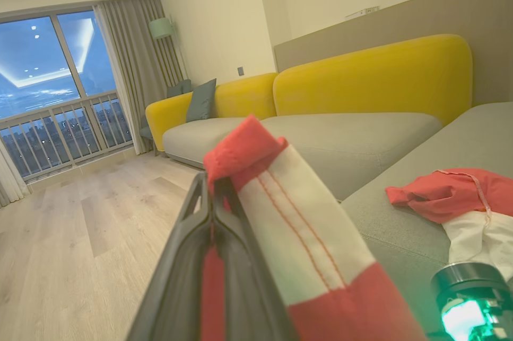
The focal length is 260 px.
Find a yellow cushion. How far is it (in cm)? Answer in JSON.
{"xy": [408, 75], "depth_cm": 128.7}
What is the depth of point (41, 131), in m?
3.480
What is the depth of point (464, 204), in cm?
43.9
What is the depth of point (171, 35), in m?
3.985
